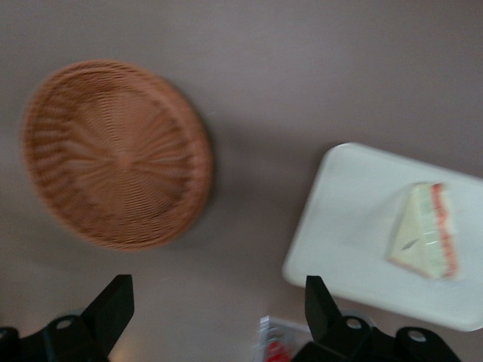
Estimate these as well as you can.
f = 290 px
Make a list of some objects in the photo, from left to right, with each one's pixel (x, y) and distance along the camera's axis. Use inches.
brown wicker basket: [118, 154]; 18.8 in
clear plastic package: [280, 340]; 21.7 in
white tray: [342, 237]; 19.8 in

